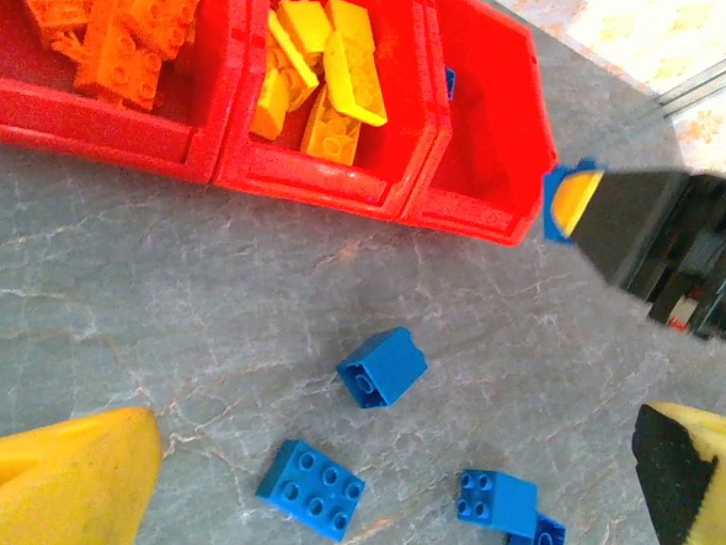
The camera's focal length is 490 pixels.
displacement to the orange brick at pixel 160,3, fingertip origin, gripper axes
121 mm to the left, 79 mm up, 206 mm forward
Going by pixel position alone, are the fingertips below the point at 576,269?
yes
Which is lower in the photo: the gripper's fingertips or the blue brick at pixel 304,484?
the blue brick at pixel 304,484
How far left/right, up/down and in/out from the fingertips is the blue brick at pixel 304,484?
46 mm to the left, 144 mm down, 101 mm forward
